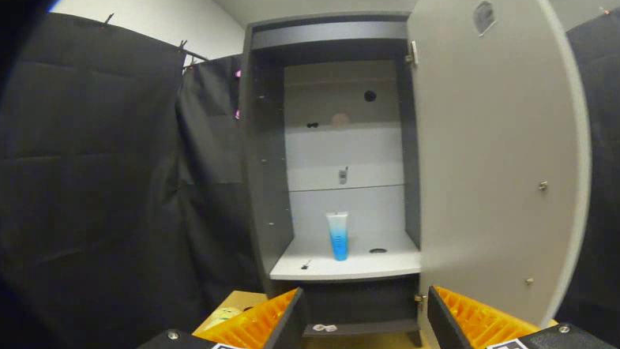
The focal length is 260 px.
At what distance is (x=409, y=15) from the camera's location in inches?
17.76

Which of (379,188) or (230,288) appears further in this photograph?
(230,288)

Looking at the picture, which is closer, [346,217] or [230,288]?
[346,217]

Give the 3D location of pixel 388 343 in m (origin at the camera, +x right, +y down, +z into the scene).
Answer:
(0.177, 0.520, 0.526)

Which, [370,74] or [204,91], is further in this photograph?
[204,91]

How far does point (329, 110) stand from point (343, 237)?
0.42 metres

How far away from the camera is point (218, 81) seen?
1117mm

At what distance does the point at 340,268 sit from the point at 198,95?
1.07m

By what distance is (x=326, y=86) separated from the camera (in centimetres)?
74.6

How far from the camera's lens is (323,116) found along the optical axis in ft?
2.45

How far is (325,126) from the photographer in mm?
745

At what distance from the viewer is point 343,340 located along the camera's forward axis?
22.63 inches

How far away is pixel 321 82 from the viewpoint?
0.75 metres

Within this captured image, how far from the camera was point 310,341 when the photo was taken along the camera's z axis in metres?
0.58

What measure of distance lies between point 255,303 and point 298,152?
24.88 inches

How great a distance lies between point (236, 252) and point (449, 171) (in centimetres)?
93.1

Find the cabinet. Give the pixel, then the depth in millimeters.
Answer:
[332,156], 740 millimeters

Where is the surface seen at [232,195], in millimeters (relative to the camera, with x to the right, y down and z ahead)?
(-323, 94, 1035)
